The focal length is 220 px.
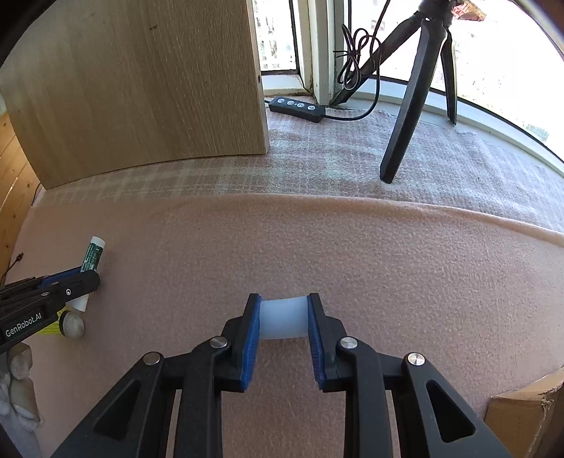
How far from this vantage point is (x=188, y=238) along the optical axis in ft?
0.536

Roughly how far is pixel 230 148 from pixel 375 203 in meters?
0.140

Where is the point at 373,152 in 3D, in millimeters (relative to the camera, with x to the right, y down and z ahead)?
(88, -75, 194)

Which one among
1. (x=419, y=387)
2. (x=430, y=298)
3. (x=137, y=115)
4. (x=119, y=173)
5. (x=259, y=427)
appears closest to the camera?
(x=419, y=387)

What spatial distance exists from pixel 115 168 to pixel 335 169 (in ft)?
0.905

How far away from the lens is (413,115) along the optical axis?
0.138 metres

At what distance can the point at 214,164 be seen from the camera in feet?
0.675

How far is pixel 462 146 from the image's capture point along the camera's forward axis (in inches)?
7.74

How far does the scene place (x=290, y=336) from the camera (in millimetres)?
106

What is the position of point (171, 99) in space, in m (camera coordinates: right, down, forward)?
(-0.101, -0.122, 0.162)

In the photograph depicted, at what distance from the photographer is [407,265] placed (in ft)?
0.439

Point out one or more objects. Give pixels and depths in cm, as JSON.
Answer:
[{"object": "white cap", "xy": [283, 318], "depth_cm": 10.3}]

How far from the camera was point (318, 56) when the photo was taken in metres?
0.187

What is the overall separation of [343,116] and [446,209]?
0.153 meters

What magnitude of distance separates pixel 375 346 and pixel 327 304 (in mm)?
40

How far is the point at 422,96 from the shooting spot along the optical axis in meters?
0.128

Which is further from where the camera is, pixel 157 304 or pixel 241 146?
pixel 241 146

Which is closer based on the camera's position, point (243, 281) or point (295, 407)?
point (295, 407)
